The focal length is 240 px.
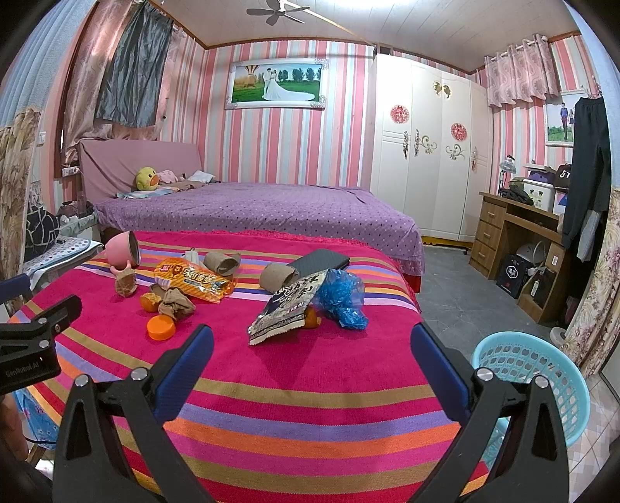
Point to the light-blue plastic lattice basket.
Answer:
(543, 371)

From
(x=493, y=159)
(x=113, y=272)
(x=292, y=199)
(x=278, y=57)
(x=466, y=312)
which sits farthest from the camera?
(x=278, y=57)

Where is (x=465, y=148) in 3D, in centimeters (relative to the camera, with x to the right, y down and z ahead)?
(178.0, -122.3, 213.9)

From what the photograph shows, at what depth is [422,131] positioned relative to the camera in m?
2.13

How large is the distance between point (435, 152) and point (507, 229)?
117.4cm

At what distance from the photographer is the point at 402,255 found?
1129mm

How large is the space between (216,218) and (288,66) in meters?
2.62

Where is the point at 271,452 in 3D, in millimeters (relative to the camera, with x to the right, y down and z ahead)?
(-32, 159, 140)

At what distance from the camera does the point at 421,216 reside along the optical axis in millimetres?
2452

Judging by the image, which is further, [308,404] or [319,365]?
[319,365]

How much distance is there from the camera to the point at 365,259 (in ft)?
1.71

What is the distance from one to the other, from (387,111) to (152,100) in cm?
237.3

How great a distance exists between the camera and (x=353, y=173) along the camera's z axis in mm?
2916

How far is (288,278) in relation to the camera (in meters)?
0.38

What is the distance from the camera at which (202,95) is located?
2.55m

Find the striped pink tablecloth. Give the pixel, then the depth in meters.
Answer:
(310,387), 0.211 meters

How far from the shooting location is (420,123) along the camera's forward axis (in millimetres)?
2104

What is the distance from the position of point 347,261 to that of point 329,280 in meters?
0.18

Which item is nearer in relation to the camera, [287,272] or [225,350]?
[225,350]
